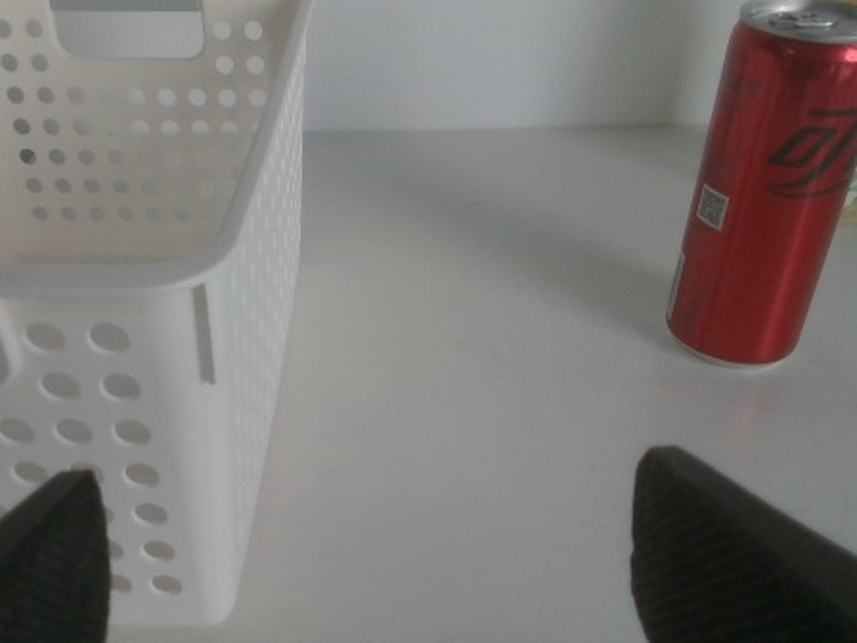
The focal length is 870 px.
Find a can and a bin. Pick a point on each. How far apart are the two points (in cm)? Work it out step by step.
Can: at (771, 184), depth ≈ 32.9 cm
Bin: at (27, 299), depth ≈ 18.5 cm
Gap across the image ≈ 23.2 cm
Depth gap = 32.9 - 18.5 = 14.4 cm
Total distance = √(gap across the image² + depth gap²) = √(23.2² + 14.4²) = 27.3 cm
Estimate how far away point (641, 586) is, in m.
0.12
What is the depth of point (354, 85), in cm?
59.6
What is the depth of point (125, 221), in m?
0.46
